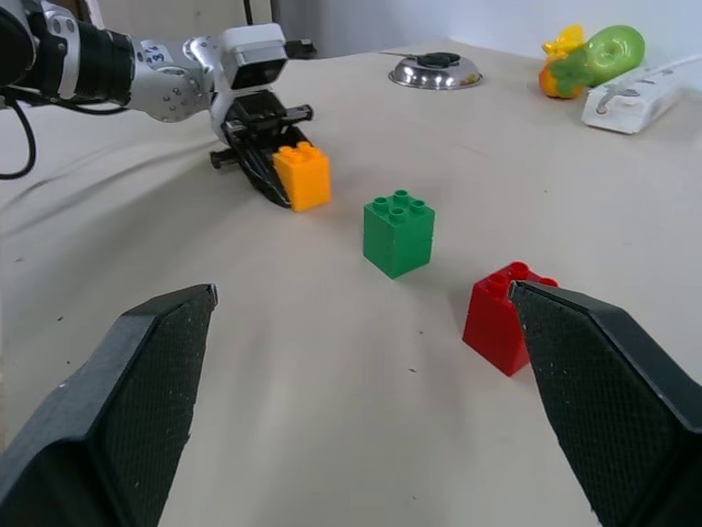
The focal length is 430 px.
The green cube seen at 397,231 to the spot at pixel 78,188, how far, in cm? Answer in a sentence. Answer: The distance of the green cube seen at 397,231 from the spot at pixel 78,188 is about 30.9 cm.
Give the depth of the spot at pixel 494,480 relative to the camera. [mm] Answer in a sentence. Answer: The range from the camera to the spot at pixel 494,480 is 166 mm.
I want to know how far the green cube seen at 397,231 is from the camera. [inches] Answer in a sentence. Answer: The z-distance from the camera to the green cube seen at 397,231 is 9.9 in.
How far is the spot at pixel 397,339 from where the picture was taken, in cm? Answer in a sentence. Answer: In this image, the depth of the spot at pixel 397,339 is roughly 23.0 cm.
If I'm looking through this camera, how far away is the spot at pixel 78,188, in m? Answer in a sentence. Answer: Measured from the camera, the spot at pixel 78,188 is 0.390 m away.
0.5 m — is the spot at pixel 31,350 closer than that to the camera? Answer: Yes.
